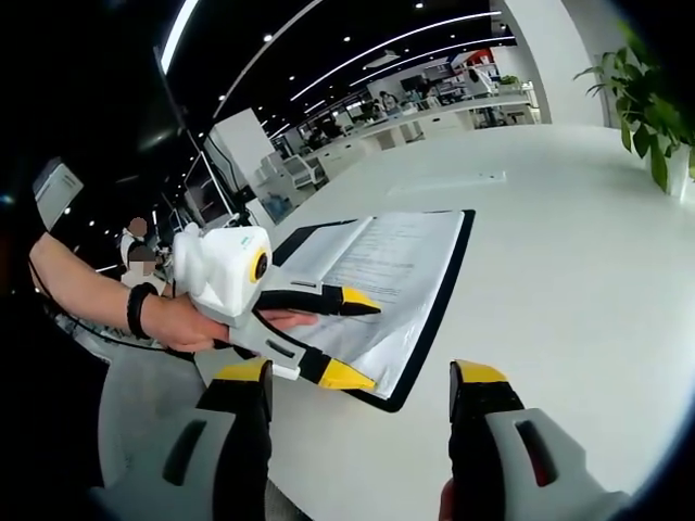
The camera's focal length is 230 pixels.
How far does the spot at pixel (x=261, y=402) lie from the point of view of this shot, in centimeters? 7.2
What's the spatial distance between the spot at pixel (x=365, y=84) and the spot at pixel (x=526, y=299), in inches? 248.4
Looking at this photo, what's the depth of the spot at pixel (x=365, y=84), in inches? 176.2
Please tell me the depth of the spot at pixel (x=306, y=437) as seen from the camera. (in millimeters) 172
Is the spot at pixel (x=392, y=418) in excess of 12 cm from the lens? yep
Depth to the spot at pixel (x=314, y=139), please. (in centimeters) 473.4
